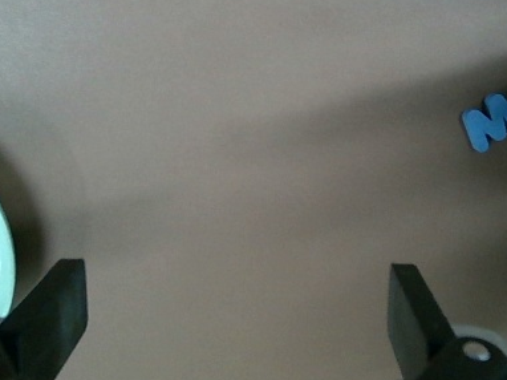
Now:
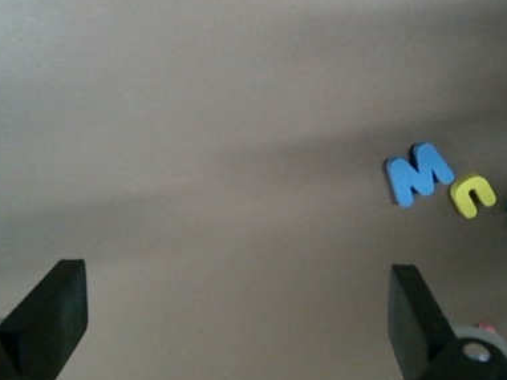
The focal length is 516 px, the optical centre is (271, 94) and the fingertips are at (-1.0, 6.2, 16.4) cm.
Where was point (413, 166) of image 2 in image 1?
[486, 115]
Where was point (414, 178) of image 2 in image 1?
[488, 126]
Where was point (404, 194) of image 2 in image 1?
[480, 141]
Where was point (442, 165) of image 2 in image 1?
out of view
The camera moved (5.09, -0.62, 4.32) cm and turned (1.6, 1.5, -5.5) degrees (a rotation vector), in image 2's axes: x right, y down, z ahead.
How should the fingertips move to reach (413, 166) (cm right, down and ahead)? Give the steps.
Match in image 1: (486, 115)
Lens distortion: small
With the camera's turn undone = (486, 115) rotated by (-1.6, -1.5, 5.5) degrees = (467, 149)
Parallax in x = 467 - 413 = 54 px
Pixels from centre = 467 - 271 = 196 px
Depth = (focal length × move right - pixels from centre × move ahead) / parallax = (516 × 5.09 - 196 × 4.32) / 54 = (2626.44 - 846.72) / 54 = 1779.72 / 54 = 33.0 cm
Right of the camera = (x - centre x) × depth / focal length = (413 - 271) × 33.0 / 516 = 9.1 cm
Down from the camera = (y - centre y) × depth / focal length = (166 - 94) × 33.0 / 516 = 4.6 cm
Offset = (right, down, depth) - fingertips = (9.1, 4.6, 33.0) - (-1.0, 6.2, 16.4) = (10.1, -1.6, 16.6) cm
Between the fingers? no
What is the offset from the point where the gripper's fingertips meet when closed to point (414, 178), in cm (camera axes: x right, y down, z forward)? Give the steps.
Match in image 1: (488, 126)
Lens distortion: small
With the camera's turn undone = (488, 126) rotated by (-1.6, -1.5, 5.5) degrees = (468, 160)
Parallax in x = 468 - 414 = 54 px
Pixels from centre = 468 - 271 = 197 px
Depth = (focal length × move right - pixels from centre × move ahead) / parallax = (516 × 5.09 - 197 × 4.32) / 54 = (2626.44 - 851.04) / 54 = 1775.4 / 54 = 32.9 cm
Right of the camera = (x - centre x) × depth / focal length = (414 - 271) × 32.9 / 516 = 9.1 cm
Down from the camera = (y - centre y) × depth / focal length = (178 - 94) × 32.9 / 516 = 5.4 cm
Offset = (right, down, depth) - fingertips = (9.1, 5.4, 32.9) - (-1.0, 6.2, 16.4) = (10.1, -0.8, 16.5) cm
Between the fingers? no
